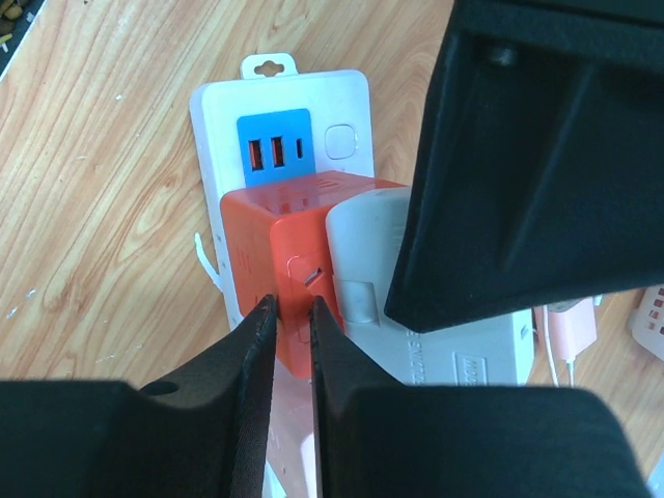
Question: Tell me if the fingertips are on the left or right side of the white power strip at pixel column 331, row 92 as seen in the image.
Answer: left

Question: In the image, should the orange cube adapter at pixel column 276, row 212 move up or down to reach the white power strip at pixel column 331, row 92?
Answer: up

Question: Would the fingertips undershoot the orange cube adapter at pixel column 276, row 212 if the gripper advanced 5 centimeters? Write 1 for yes and 0 for no.
Answer: 0

